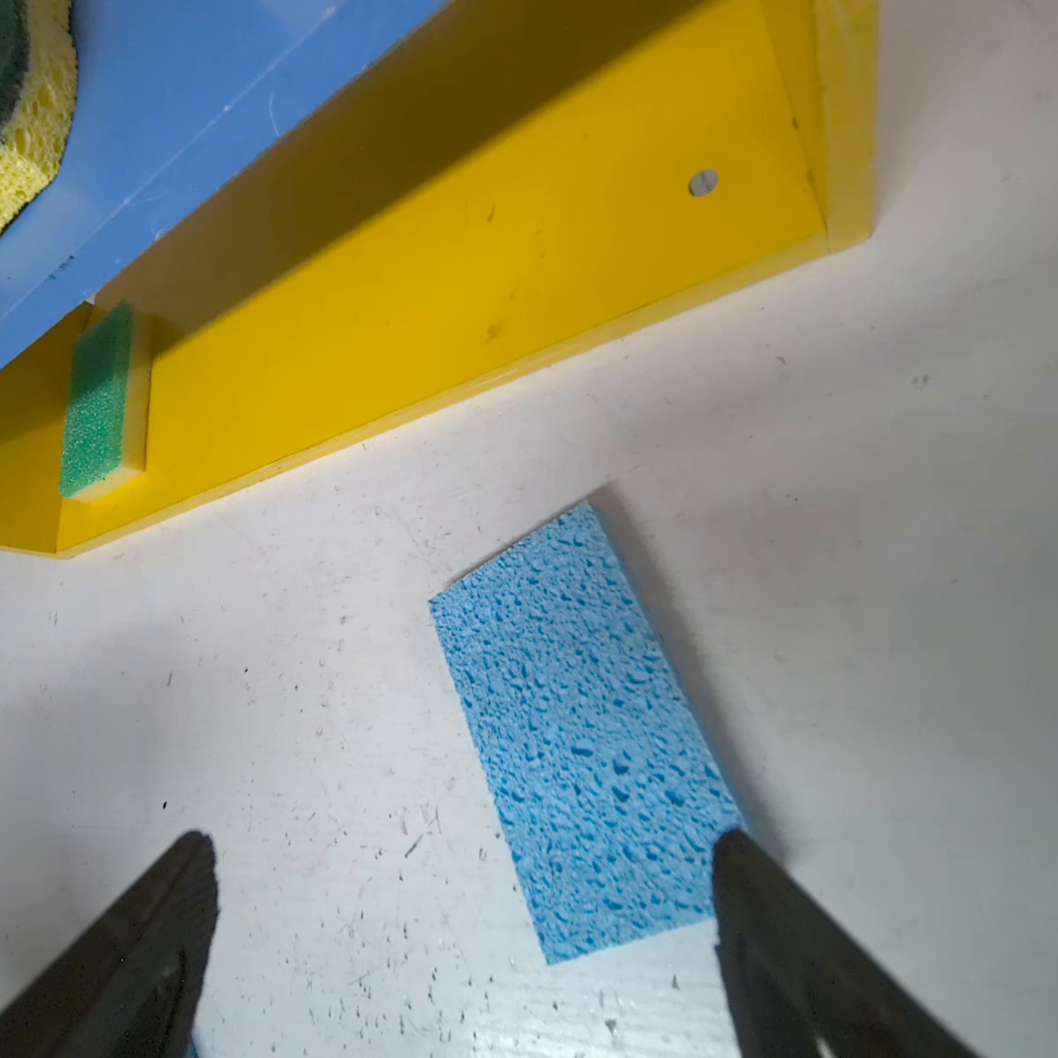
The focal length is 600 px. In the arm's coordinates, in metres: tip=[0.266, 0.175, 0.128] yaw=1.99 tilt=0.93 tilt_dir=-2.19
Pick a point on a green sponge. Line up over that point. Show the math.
Green sponge: at (101, 413)
Where the gripper would land: (653, 790)
Error right in the image ~ -0.330 m
Error up in the image ~ 0.196 m
Image right, in the arm's axes = (cos(yaw), sin(yaw)) = (cos(1.99), sin(1.99)) = (-0.407, 0.913)
Image up, in the arm's axes = (-sin(yaw), cos(yaw)) = (-0.913, -0.407)
Move = error right * image right + error up * image up = -0.330 * (-0.407, 0.913) + 0.196 * (-0.913, -0.407) = (-0.045, -0.381) m
Target = tip + move = (0.266, 0.175) + (-0.045, -0.381) = (0.221, -0.206) m
Length of the move = sqrt((-0.045)**2 + (-0.381)**2) = 0.384 m
Lined up before moving (within 0.02 m)? 0.384 >= 0.02, so no
